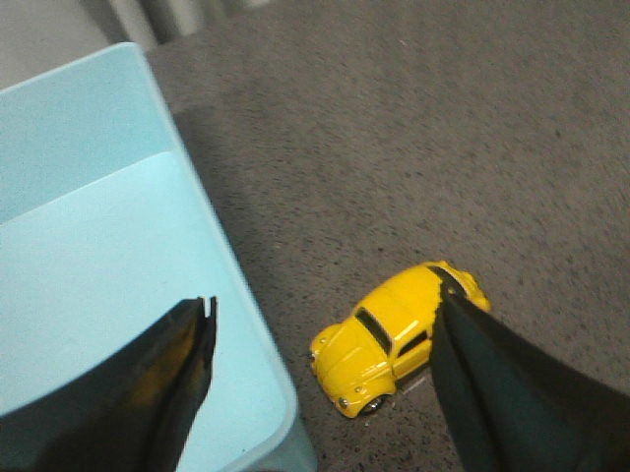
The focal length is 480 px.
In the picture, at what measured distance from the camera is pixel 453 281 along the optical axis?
269mm

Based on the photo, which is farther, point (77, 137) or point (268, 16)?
point (268, 16)

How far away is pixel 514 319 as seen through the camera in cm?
27.1

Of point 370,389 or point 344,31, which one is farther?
point 344,31

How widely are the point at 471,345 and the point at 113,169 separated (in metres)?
0.381

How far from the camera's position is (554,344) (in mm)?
258

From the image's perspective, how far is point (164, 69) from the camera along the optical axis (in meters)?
0.503

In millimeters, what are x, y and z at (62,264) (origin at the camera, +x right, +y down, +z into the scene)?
(-186, 37, 357)

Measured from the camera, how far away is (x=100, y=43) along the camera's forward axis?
0.545 metres

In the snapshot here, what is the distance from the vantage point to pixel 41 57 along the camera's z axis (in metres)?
0.516

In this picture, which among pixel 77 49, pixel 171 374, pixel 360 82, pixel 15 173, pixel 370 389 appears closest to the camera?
pixel 171 374

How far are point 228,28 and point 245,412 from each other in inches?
16.30

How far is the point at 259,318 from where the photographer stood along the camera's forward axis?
188 mm

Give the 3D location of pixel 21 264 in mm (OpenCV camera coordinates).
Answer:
(-221, 37, 365)

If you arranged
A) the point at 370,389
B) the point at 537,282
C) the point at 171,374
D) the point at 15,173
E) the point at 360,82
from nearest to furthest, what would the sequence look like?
the point at 171,374
the point at 370,389
the point at 537,282
the point at 15,173
the point at 360,82

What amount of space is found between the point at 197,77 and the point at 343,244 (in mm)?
261

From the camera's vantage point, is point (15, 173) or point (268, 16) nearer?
point (15, 173)

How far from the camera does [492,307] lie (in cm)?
27.7

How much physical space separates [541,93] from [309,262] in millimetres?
227

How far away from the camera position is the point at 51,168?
39.0cm

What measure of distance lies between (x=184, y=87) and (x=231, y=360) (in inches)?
11.59

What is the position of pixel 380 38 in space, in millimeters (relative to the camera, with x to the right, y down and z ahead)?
(62, -169, 467)

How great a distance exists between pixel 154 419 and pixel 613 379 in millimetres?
243
